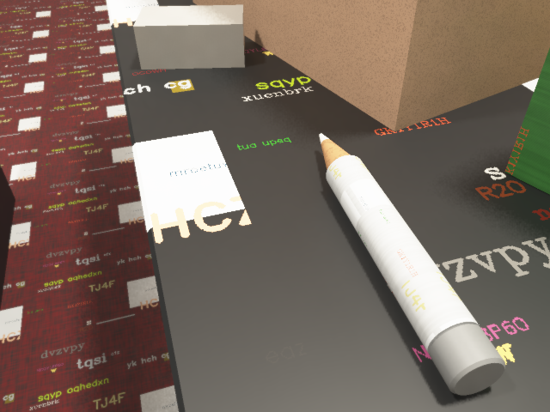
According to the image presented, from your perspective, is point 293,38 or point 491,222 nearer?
point 491,222

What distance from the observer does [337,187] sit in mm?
211

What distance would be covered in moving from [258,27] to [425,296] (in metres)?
0.260

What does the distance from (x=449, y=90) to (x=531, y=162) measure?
69 millimetres

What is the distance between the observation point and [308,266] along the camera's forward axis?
0.628ft

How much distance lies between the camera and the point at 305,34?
308 millimetres

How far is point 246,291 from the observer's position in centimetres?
18.2

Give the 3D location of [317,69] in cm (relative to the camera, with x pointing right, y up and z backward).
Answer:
(2.7, 8.6, -31.0)

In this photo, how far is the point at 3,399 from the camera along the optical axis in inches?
34.42

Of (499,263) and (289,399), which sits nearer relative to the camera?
(289,399)

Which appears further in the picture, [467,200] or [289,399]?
[467,200]

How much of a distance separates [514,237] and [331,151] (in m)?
0.086

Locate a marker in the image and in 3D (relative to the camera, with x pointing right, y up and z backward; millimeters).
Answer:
(413, 278), at (46, -24, -164)

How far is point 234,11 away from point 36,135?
142.9 cm

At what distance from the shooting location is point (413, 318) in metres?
0.160

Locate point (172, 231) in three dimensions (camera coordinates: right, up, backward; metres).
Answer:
(-0.043, -0.011, -0.207)

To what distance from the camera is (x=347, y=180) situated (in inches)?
8.15

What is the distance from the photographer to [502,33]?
0.272m
